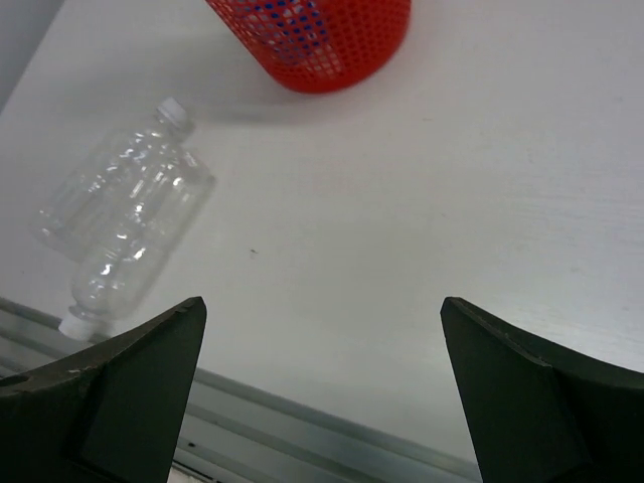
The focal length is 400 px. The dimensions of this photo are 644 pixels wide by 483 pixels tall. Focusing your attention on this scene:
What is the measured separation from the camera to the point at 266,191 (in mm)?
400

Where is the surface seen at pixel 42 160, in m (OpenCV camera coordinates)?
(-0.382, -0.121, 0.549)

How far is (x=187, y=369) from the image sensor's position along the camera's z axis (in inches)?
5.21

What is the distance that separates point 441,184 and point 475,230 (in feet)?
0.17

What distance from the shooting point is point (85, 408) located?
0.08 metres

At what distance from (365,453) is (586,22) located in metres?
0.41

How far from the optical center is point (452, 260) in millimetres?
312

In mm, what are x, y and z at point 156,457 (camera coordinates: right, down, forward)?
(-44, 58, 109)

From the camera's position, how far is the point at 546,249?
0.29 metres

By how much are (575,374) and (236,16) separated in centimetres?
37.8

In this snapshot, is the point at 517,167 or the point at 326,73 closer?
the point at 517,167

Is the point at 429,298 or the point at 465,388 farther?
the point at 429,298

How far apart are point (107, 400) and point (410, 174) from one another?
1.020ft

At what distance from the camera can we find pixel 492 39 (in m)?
0.37

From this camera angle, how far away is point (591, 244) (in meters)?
0.28

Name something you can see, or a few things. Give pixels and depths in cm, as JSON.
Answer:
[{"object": "bin", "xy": [322, 45], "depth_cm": 36.1}]

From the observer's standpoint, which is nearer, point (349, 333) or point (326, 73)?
point (349, 333)

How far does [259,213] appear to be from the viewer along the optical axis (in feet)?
1.29
